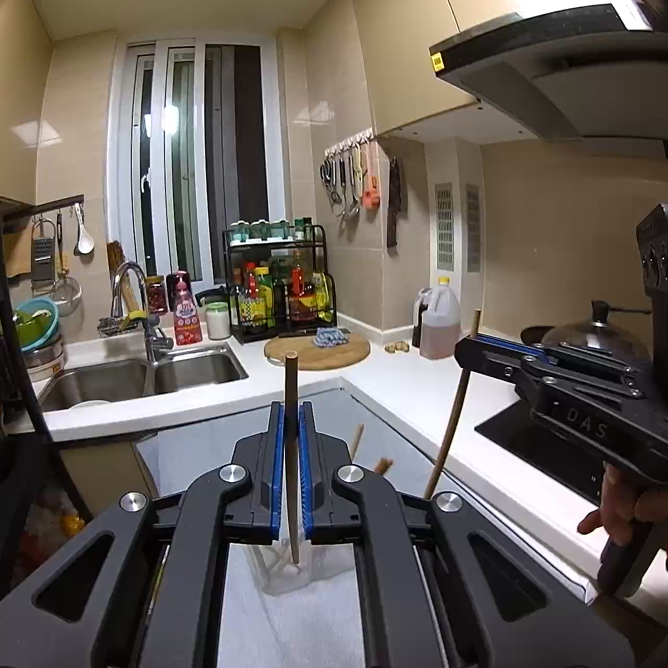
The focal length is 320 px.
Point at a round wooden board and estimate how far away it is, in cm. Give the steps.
Position in the image: (313, 357)
Endpoints: (265, 355), (370, 350)
Size in pixels = √((370 - 265)² + (355 - 350)²) = 105 px
True size ≈ 33.8 cm
Depth = focal length × true size / size in pixels = 320 × 33.8 / 105 = 103.0 cm
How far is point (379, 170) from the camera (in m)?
0.882
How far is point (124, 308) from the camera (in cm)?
102.0
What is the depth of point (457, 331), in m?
0.918
